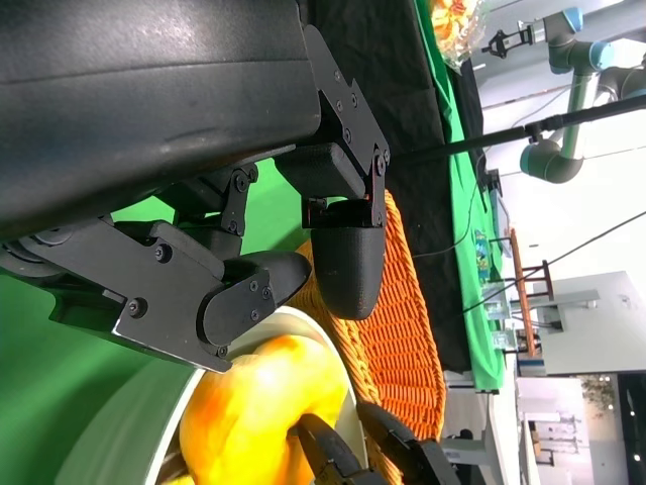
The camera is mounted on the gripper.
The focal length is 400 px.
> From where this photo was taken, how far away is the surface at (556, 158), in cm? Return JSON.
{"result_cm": 135.0}
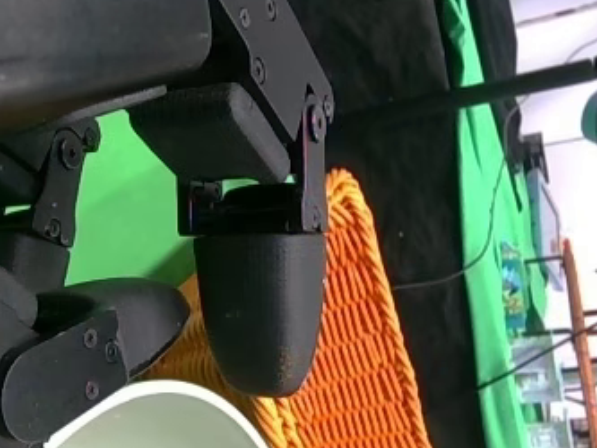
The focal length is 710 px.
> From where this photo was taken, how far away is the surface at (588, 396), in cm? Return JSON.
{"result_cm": 120.0}
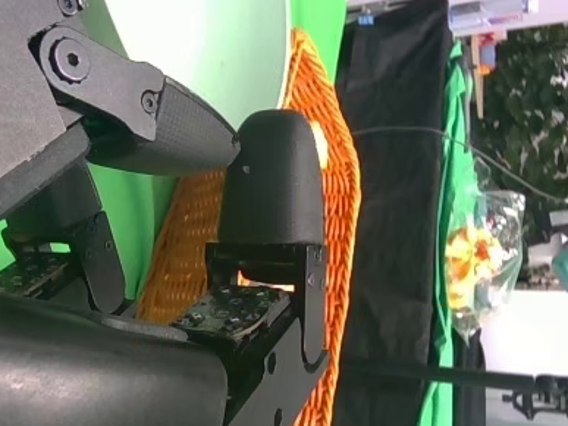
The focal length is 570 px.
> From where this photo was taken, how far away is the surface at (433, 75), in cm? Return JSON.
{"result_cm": 117.9}
